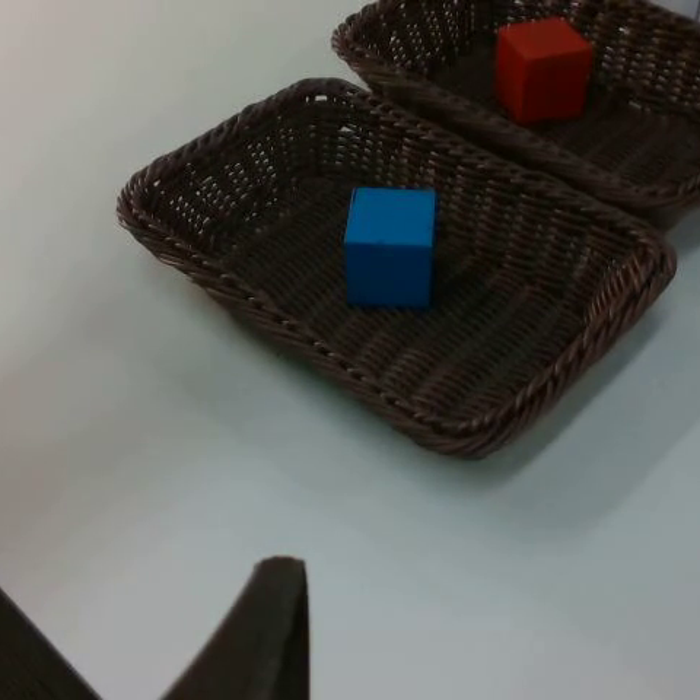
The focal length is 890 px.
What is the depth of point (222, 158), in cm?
57.7
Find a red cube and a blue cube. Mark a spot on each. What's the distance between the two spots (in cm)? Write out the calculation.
Red cube: pixel (543, 67), depth ≈ 60.5 cm
Blue cube: pixel (390, 245), depth ≈ 49.9 cm
Difference in the image plane ≈ 17.3 cm
Depth difference = 60.5 - 49.9 = 10.6 cm
Straight-line distance = sqrt(difference in the image plane^2 + depth difference^2) = sqrt(17.3^2 + 10.6^2) = 20.3 cm
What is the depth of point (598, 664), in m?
0.400
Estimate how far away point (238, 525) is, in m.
0.455
